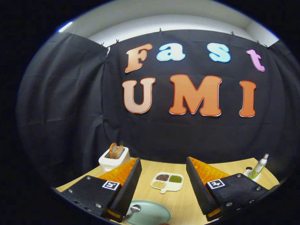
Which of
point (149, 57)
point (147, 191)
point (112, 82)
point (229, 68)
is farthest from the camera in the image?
point (112, 82)

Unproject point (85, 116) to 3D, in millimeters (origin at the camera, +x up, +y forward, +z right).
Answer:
(-35, 838, -624)

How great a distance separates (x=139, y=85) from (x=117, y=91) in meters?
0.25

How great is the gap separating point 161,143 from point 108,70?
38.80 inches

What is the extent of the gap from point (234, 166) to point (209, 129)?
0.38m

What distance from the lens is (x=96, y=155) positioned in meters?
0.86

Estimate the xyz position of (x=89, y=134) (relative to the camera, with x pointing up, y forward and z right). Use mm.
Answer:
(-234, 853, -601)

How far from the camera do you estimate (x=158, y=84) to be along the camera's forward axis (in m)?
0.74

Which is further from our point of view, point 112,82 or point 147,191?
point 112,82

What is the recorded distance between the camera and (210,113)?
23.71 inches

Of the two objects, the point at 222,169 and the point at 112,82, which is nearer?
the point at 222,169

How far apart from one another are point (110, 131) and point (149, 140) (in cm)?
44.0

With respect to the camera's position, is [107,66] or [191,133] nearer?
[191,133]

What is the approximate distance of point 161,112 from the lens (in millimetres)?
761

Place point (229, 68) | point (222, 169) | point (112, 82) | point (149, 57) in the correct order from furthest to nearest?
point (112, 82), point (149, 57), point (229, 68), point (222, 169)

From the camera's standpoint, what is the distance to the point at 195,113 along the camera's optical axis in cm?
65.0

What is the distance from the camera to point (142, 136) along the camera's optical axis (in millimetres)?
861

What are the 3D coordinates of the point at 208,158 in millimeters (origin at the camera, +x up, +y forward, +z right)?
(-408, 623, 437)

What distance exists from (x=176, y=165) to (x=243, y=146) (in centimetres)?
56.1

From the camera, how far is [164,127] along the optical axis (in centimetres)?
76.1

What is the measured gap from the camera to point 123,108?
3.043ft

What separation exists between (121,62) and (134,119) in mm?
655

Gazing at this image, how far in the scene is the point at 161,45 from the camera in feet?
2.31
